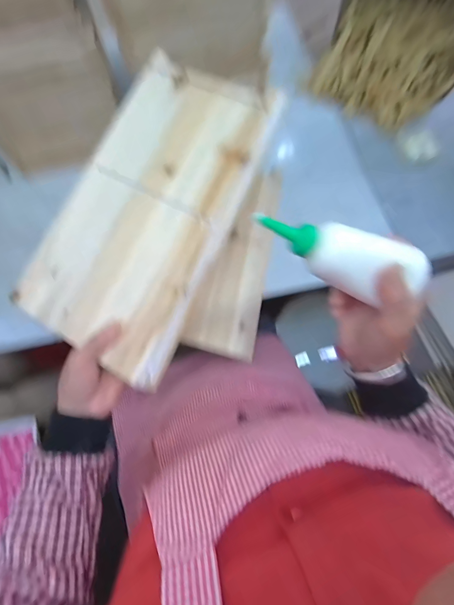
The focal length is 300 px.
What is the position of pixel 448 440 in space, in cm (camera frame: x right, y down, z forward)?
(22.9, 14.2, 34.1)

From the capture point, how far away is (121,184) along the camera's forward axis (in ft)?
1.163

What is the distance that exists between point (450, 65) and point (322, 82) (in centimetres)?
25.7

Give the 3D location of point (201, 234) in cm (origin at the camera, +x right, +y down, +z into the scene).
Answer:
(-3.0, -7.9, 33.9)

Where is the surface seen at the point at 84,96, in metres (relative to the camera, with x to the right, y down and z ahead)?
(-0.239, -0.344, 0.468)

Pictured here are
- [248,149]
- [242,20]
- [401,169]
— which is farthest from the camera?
[401,169]

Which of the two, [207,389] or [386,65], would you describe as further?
[386,65]

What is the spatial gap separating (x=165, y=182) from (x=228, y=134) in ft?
0.299

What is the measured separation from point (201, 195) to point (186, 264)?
0.082m

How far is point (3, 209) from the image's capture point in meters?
0.587

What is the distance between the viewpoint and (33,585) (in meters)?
0.276

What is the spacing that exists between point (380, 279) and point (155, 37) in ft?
1.547

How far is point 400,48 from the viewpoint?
59.9 cm

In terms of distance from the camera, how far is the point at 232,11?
1.363 feet

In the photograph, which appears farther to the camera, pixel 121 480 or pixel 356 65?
pixel 356 65

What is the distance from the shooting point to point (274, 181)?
0.585 metres

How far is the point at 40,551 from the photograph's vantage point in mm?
289

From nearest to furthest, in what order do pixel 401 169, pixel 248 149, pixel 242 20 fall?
1. pixel 248 149
2. pixel 242 20
3. pixel 401 169

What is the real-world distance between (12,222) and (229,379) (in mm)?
540

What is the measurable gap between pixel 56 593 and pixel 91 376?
185mm

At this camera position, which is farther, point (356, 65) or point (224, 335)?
point (356, 65)

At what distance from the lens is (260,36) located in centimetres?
45.9

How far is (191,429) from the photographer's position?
493 mm
